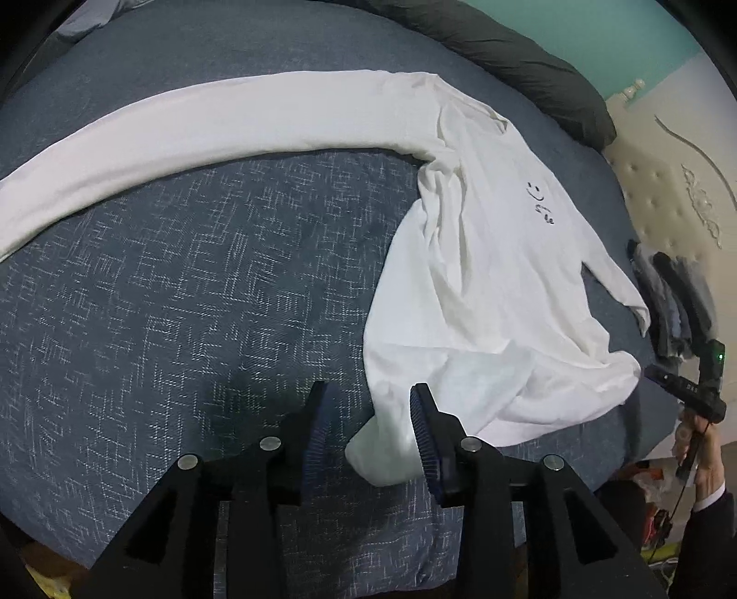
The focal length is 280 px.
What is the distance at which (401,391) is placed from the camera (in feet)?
0.603

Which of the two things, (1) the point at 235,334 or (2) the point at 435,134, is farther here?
(2) the point at 435,134

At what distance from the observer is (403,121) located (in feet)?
0.915

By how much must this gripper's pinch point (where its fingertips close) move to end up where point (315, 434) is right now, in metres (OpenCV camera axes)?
(-0.017, 0.006, -0.042)

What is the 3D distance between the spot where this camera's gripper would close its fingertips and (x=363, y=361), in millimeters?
58

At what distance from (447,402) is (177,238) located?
0.214m

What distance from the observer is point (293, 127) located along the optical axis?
0.707 ft

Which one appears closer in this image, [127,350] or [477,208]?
[127,350]

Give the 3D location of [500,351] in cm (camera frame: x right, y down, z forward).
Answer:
(11.6, 3.4, 23.1)

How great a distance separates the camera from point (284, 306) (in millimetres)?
178

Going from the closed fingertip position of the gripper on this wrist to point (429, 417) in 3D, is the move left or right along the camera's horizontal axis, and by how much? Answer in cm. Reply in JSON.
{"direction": "right", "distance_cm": 2.2}

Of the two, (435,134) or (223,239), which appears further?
(435,134)

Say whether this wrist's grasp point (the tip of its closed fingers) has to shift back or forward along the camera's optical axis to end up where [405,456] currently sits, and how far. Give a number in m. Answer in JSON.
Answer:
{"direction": "forward", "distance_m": 0.029}

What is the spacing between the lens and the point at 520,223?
317 millimetres

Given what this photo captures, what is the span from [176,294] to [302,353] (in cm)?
9.0

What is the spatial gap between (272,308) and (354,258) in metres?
0.074

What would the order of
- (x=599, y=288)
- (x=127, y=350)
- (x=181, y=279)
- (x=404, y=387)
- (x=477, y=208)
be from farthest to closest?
(x=599, y=288)
(x=477, y=208)
(x=404, y=387)
(x=181, y=279)
(x=127, y=350)

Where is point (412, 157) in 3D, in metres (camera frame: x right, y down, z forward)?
(0.049, -0.169, 0.278)

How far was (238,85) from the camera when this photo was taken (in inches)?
8.21

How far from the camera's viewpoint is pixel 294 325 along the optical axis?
6.98 inches

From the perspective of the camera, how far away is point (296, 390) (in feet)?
0.538

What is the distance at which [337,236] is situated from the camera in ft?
0.700

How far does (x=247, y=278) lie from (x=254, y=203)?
62mm

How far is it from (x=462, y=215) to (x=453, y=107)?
9.85 inches

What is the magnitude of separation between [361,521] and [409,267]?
0.622 feet

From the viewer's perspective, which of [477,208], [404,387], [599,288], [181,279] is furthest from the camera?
[599,288]

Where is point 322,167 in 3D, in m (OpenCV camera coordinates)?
(-0.040, -0.129, 0.228)
